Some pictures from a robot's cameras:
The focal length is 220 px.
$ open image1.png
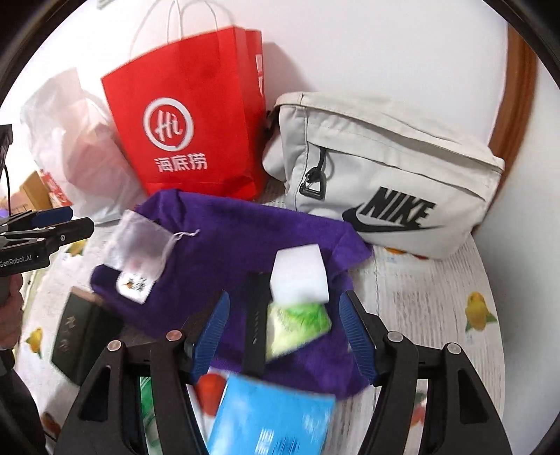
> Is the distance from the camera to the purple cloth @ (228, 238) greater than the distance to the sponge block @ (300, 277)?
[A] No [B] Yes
[B]
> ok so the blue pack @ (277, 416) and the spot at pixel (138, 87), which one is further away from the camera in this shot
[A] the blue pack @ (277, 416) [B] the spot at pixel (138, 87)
[B]
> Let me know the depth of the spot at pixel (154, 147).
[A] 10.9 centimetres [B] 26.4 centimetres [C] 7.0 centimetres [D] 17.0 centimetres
[B]
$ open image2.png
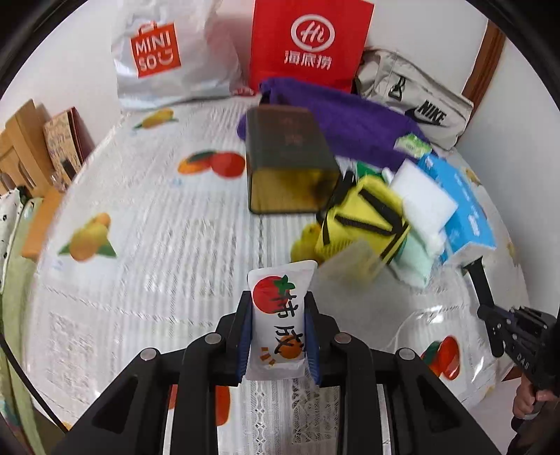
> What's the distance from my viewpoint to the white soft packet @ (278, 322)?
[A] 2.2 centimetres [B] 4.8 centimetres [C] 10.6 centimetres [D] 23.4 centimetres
[C]
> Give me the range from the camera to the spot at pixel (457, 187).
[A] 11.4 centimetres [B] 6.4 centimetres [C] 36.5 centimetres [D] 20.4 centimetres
[D]
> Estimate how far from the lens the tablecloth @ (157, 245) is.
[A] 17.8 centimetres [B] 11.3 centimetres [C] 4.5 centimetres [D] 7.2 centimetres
[A]
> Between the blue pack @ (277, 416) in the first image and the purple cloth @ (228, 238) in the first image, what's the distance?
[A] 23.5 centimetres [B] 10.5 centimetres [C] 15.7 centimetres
[A]
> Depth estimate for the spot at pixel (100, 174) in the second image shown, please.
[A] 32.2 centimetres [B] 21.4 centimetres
[B]
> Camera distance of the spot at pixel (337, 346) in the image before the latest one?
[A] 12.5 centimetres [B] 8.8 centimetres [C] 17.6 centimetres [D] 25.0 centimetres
[C]
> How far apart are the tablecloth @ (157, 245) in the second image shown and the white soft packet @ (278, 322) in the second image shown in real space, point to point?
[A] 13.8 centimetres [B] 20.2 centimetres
[A]
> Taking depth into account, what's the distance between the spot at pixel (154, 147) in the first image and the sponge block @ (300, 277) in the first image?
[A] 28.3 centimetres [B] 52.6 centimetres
[A]
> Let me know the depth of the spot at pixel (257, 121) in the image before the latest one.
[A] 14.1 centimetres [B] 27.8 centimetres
[B]
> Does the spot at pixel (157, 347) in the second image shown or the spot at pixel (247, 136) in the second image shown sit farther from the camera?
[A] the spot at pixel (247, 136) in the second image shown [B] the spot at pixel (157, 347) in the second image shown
[A]
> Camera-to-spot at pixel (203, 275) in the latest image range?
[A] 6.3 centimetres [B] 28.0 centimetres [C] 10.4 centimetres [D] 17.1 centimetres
[D]
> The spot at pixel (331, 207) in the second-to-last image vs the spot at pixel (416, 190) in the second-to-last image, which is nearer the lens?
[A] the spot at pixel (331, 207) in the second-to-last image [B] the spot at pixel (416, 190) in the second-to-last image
[B]
